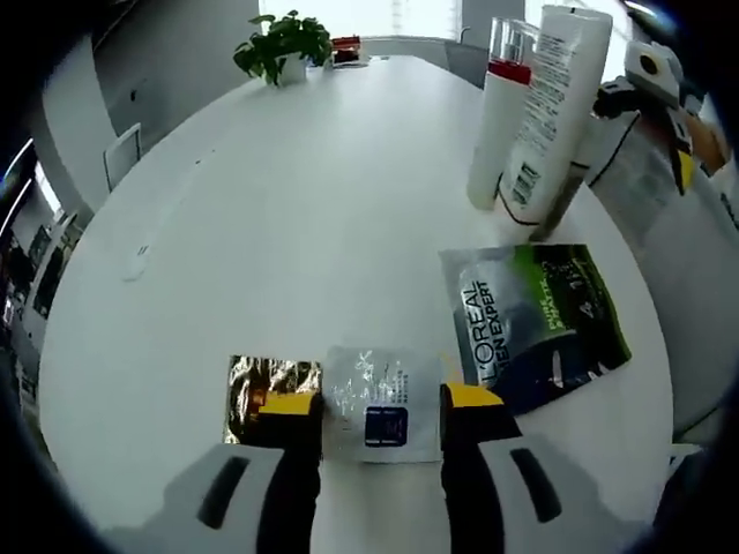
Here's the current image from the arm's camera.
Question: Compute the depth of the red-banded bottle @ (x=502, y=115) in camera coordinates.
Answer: 12.2 centimeters

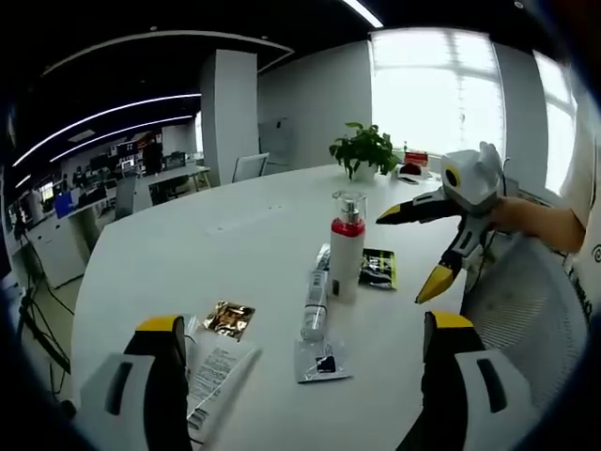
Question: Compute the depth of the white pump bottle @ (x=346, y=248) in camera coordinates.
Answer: 24.6 centimeters

